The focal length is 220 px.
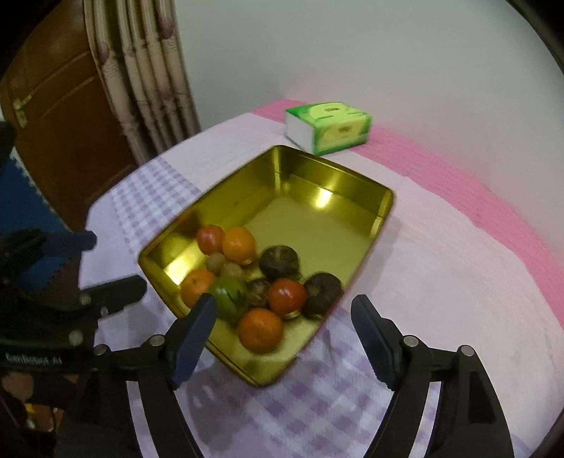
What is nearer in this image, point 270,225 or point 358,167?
point 270,225

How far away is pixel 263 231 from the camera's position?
256mm

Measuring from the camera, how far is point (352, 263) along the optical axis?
0.744 ft

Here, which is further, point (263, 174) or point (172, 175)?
point (172, 175)

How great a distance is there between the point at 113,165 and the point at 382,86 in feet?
4.259

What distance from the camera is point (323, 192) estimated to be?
29.0 centimetres

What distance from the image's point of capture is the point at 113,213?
0.975 feet

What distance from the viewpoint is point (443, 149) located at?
340 mm

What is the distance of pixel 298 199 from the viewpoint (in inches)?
11.25

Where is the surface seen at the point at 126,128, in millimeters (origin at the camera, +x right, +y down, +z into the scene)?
(-762, -536, 738)

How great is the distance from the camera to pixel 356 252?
235 mm

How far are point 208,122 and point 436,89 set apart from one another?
1.025 m

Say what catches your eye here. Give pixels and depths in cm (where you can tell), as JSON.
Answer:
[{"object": "gold metal tray", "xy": [335, 183], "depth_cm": 27.5}, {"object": "green tissue box", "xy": [327, 127], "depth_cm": 31.2}, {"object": "brown cabinet", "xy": [63, 116]}, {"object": "green fruit", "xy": [229, 294], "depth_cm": 16.3}]

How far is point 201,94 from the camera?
2.739 feet

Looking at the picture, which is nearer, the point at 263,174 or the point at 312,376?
the point at 312,376

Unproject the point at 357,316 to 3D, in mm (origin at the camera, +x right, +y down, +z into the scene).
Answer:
(35, 37, 96)

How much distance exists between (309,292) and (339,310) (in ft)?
0.131

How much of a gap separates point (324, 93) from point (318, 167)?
344mm
